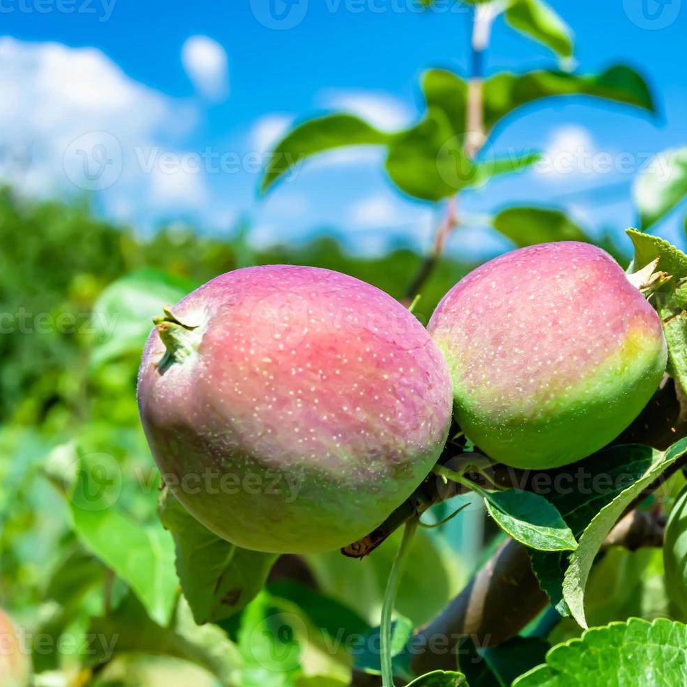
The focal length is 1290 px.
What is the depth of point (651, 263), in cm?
34.4
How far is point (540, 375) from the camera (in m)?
0.313
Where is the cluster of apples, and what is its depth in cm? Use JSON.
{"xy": [552, 392], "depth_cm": 31.3}
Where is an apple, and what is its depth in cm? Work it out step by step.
Location: (292, 407)
Edges: (138, 388), (447, 425)
Span in the image = sqrt((447 - 138)^2 + (425 - 388)^2) = 311 px
True span ≈ 7.2 cm
Depth = focal length * true span / span in the image = 1290 * 7.2 / 311 = 29.9 cm
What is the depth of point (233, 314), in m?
0.296
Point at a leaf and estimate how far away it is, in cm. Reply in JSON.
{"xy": [603, 529], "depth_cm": 32.1}
